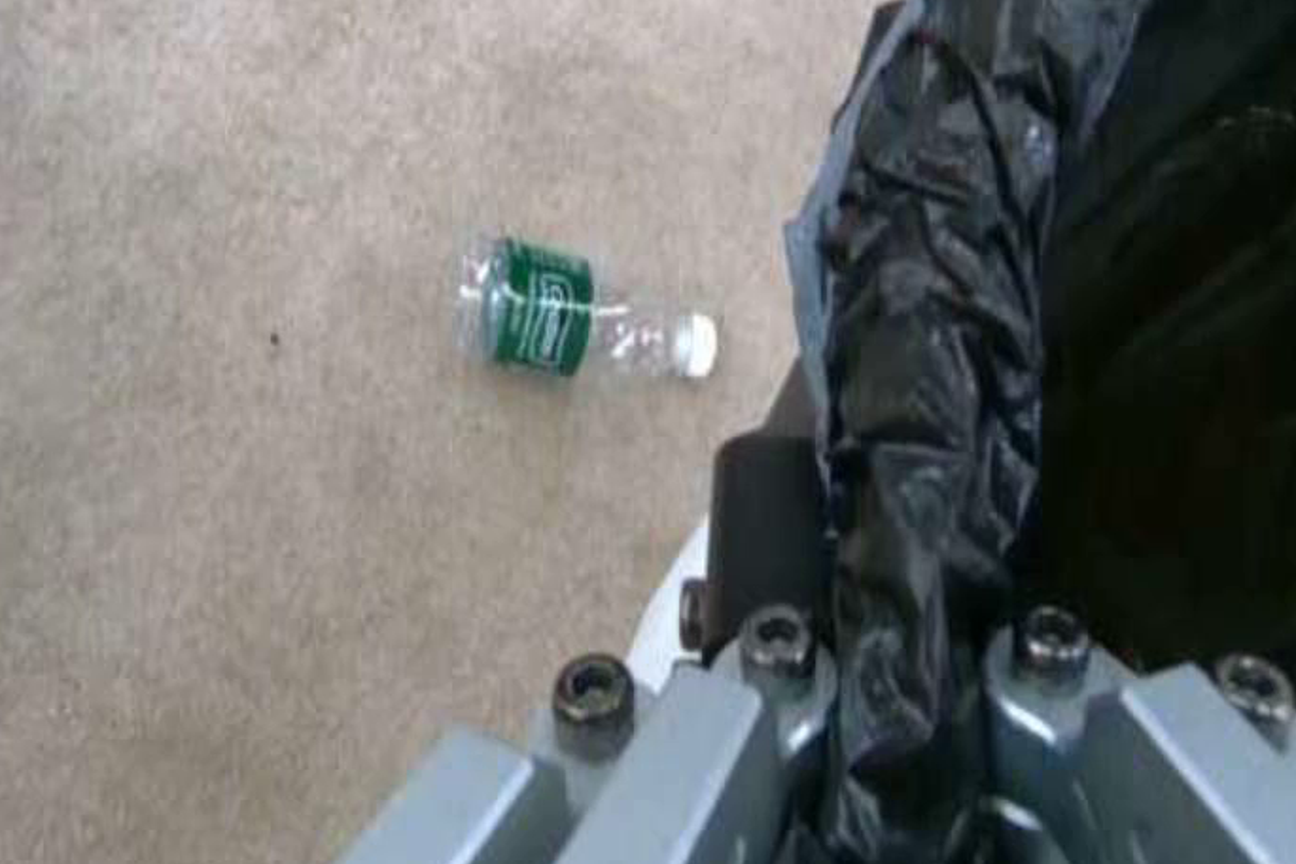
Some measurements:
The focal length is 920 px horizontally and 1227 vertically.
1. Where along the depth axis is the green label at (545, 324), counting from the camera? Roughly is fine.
55 centimeters
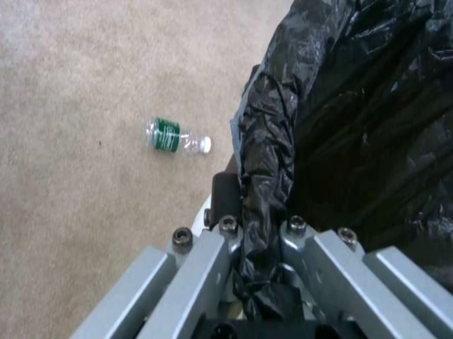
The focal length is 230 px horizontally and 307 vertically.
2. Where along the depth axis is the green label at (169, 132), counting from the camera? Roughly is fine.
54 centimeters
